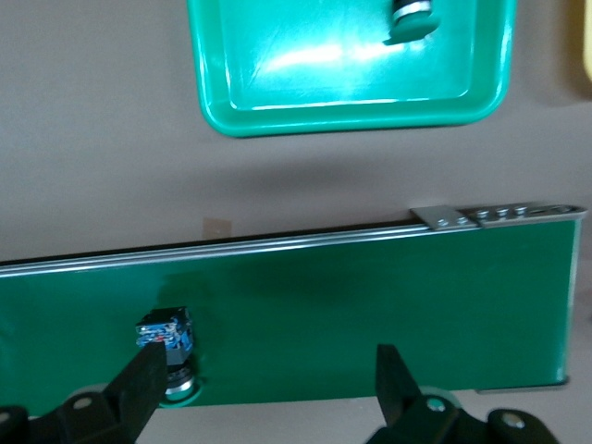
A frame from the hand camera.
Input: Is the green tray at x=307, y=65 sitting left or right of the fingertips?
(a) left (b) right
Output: (b)
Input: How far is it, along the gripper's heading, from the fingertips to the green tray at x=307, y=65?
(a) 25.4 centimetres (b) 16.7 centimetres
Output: (b)
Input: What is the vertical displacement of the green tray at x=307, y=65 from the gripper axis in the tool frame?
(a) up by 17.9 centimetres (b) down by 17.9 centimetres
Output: (a)
